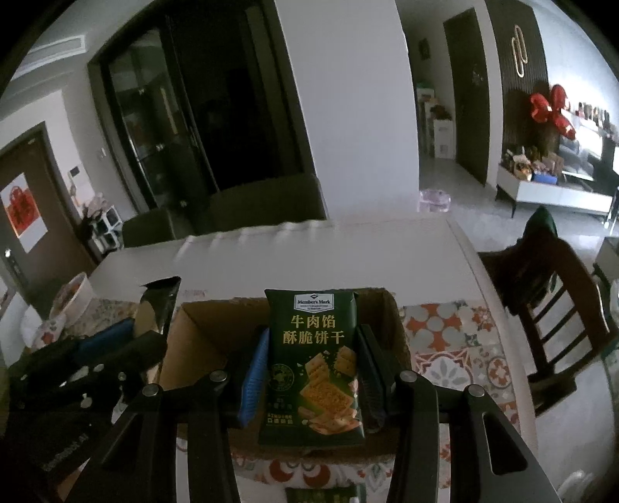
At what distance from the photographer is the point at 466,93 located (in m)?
1.797

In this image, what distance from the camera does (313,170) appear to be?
1259 millimetres

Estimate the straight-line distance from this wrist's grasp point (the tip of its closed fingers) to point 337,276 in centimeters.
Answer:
32.3

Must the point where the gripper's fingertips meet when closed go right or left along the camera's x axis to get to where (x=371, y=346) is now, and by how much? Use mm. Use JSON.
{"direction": "right", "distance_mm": 24}

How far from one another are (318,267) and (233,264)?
0.215 m

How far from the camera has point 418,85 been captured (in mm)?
2611

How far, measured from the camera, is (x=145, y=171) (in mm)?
1444

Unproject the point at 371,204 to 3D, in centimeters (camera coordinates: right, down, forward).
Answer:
(34.8, -37.3, 136.0)

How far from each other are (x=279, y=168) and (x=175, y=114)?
2.815 feet

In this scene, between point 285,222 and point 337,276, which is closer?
point 337,276

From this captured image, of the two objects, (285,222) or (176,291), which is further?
(285,222)

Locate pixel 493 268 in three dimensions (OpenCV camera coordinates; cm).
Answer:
(41.5, 0.4, 43.6)

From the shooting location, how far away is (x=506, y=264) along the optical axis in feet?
1.392

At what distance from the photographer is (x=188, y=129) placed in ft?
4.001

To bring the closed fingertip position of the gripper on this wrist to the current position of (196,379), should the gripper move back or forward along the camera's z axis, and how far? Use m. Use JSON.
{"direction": "forward", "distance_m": 0.109}

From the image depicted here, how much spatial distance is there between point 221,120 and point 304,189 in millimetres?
1097

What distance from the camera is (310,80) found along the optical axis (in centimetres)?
91.6

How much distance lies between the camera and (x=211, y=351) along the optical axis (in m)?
0.283

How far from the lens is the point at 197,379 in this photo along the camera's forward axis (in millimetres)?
240

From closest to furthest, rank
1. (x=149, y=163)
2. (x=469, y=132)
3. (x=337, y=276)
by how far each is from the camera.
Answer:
1. (x=337, y=276)
2. (x=149, y=163)
3. (x=469, y=132)

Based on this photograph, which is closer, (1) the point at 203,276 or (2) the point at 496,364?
(2) the point at 496,364

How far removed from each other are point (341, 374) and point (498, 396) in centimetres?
28.2

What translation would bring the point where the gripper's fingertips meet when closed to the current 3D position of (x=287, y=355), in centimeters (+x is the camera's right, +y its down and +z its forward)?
(-1.4, 0.6, -2.1)

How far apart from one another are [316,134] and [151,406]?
1.296m

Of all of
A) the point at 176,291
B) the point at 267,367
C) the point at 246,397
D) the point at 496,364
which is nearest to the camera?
the point at 246,397

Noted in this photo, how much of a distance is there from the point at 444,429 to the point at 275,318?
9.74 inches

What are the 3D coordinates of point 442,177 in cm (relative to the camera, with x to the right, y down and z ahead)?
(151.3, -105.1, 236.1)
